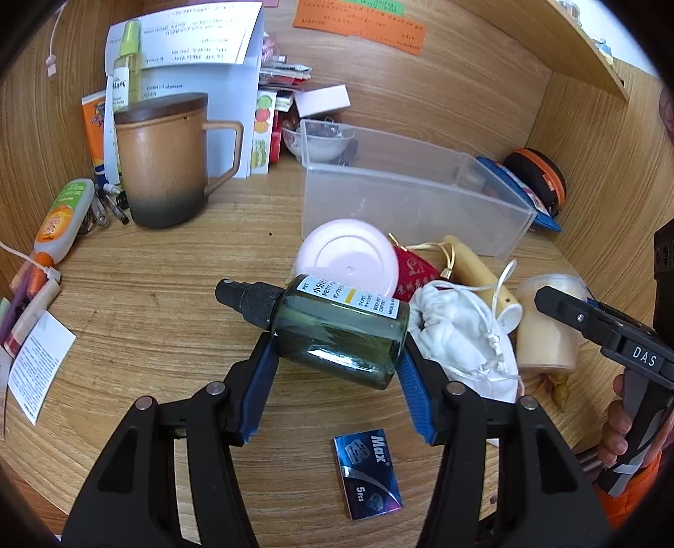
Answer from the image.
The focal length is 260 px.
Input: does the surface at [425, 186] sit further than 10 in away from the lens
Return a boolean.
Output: False
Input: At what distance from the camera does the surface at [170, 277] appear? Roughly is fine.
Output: About 17 cm
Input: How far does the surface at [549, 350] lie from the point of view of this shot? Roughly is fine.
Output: About 13 cm
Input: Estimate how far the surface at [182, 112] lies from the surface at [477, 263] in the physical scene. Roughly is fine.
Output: About 26 cm
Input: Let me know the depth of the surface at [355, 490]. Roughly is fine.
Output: About 9 cm
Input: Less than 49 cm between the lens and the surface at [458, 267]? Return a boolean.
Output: True
